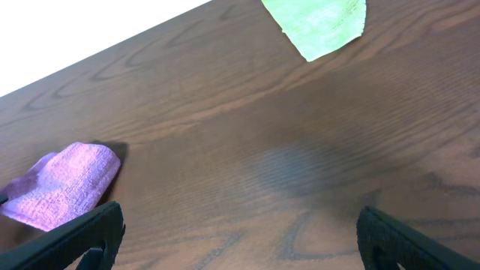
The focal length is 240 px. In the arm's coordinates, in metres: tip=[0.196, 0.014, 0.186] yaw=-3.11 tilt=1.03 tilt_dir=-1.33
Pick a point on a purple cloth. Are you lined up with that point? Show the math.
Purple cloth: at (64, 184)
Spot straight below the gripper: (300, 264)
Error right in the picture ≈ -0.328 m
Error up in the picture ≈ 0.107 m
Picture right, in the arm's axes = (cos(yaw), sin(yaw)) = (cos(-3.11), sin(-3.11)) = (-1.000, -0.032)
Picture up, in the arm's axes = (-sin(yaw), cos(yaw)) = (0.032, -1.000)
Move = error right × picture right + error up × picture up = -0.328 × (-1.000, -0.032) + 0.107 × (0.032, -1.000) = (0.331, -0.097) m
New position = tip + move = (0.196, 0.014) + (0.331, -0.097) = (0.527, -0.083) m
Length of the move = √(0.331² + (-0.097)²) = 0.345 m
Lined up (within 0.02 m)? 0.345 ≥ 0.02, so no
